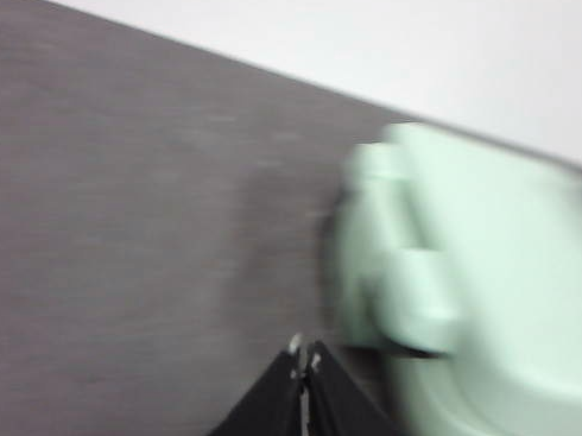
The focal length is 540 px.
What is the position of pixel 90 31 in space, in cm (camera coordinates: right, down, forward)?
(-22.0, -20.5, 60.9)

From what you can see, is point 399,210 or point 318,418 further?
point 399,210

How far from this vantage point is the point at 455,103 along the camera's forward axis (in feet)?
2.433

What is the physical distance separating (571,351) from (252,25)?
1.827ft

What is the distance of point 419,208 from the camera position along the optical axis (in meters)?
0.303

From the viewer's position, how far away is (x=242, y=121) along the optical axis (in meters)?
0.537

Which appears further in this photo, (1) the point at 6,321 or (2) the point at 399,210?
(2) the point at 399,210

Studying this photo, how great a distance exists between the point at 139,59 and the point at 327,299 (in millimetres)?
376

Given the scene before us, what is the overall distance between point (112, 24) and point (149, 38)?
4.6 centimetres

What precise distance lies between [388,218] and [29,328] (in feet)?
0.622

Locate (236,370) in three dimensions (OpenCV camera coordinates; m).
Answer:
(-0.027, 0.077, 0.273)

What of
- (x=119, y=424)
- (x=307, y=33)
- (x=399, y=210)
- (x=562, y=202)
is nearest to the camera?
(x=119, y=424)

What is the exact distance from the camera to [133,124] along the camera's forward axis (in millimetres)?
459

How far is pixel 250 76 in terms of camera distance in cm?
65.4

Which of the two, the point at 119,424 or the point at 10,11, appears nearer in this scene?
the point at 119,424

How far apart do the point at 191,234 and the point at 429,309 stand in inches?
7.02

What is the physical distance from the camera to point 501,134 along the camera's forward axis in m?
0.770

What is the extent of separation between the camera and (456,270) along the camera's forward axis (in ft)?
0.829

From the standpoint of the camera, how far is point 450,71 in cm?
71.8

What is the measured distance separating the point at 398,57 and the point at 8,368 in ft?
1.971

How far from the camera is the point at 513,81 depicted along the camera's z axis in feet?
2.396

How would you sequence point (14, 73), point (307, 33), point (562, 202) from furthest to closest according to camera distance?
point (307, 33) > point (14, 73) > point (562, 202)

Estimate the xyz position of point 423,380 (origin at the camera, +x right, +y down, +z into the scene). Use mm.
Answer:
(60, 73, 240)
